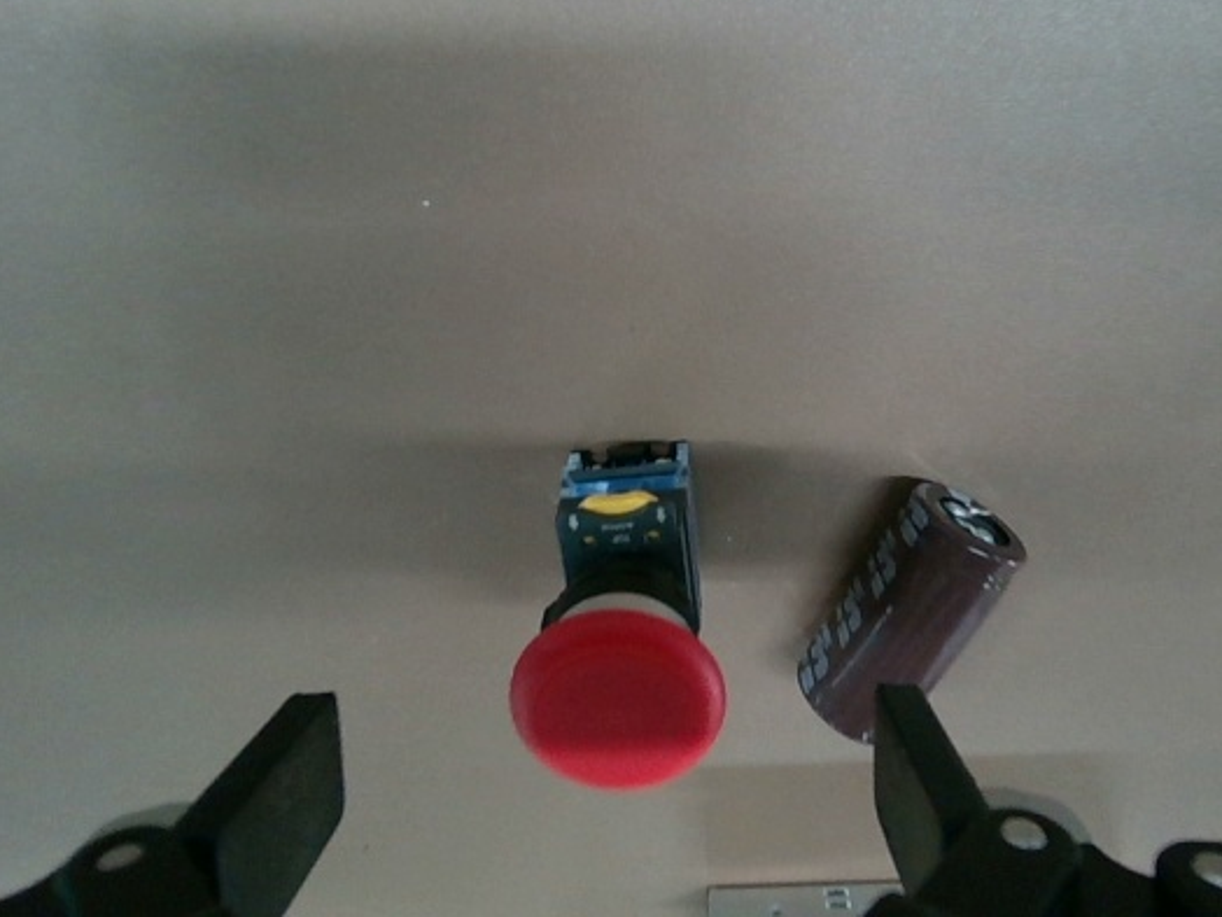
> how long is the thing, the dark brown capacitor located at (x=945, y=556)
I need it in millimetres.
roughly 65 millimetres
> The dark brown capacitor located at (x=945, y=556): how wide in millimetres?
roughly 30 millimetres
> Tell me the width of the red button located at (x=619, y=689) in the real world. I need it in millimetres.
roughly 38 millimetres
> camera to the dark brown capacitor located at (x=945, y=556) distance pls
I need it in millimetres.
roughly 206 millimetres
